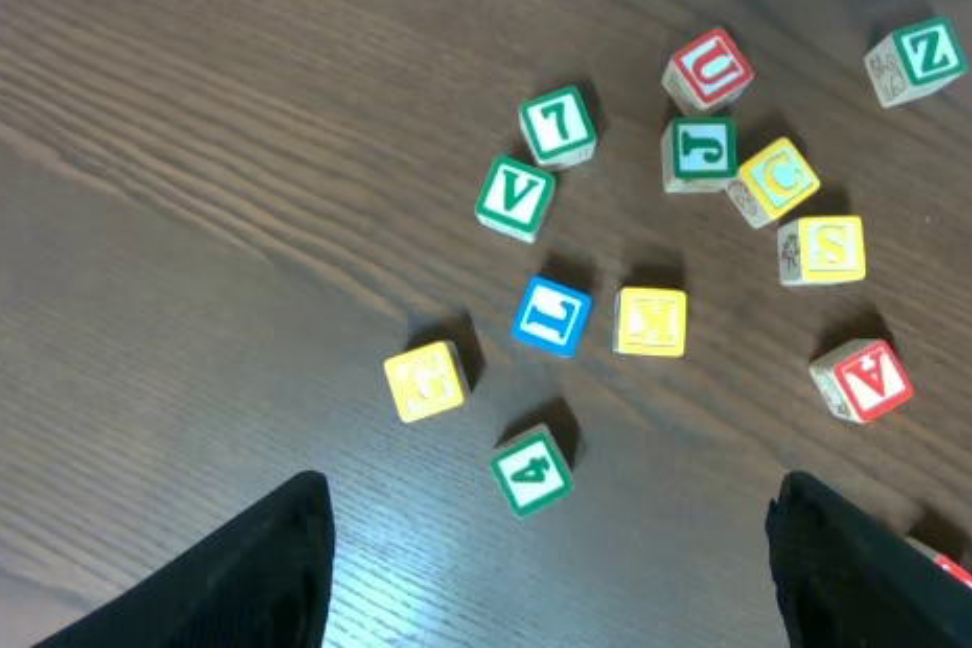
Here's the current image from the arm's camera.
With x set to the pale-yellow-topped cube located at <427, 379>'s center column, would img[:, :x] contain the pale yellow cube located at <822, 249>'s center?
no
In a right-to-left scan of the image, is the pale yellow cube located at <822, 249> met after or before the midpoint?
before
